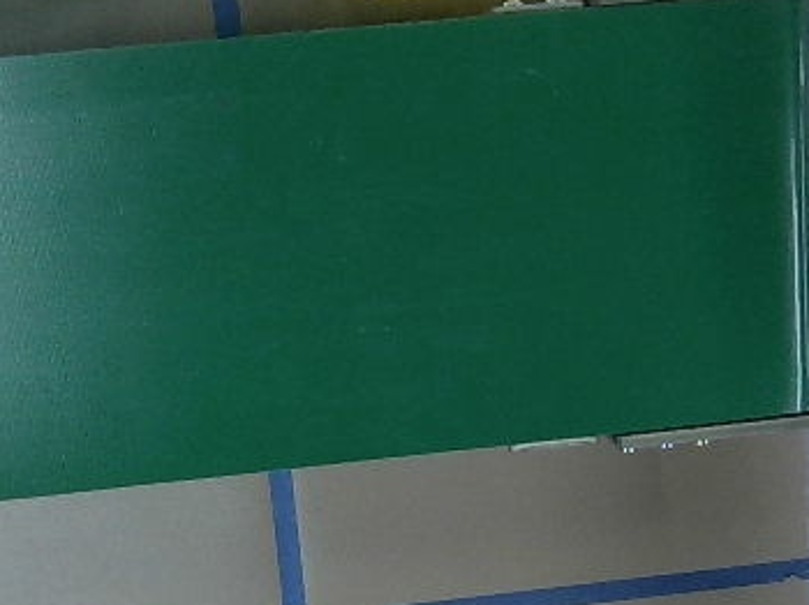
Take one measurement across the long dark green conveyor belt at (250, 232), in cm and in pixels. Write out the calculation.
Physical size: about 14.6 cm
Edge pixels: (233, 41), (271, 466)
Size in pixels = sqrt((271 - 233)^2 + (466 - 41)^2) = 427 px
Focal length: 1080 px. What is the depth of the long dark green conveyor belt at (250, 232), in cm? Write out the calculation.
Depth = focal length * physical size / size in pixels = 1080 * 14.6 / 427 = 36.9 cm
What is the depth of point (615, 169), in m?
0.38
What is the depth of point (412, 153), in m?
0.37
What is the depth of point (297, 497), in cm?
46.1
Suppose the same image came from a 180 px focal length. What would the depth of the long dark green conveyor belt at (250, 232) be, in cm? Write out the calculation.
Depth = focal length * physical size / size in pixels = 180 * 14.6 / 427 = 6.2 cm
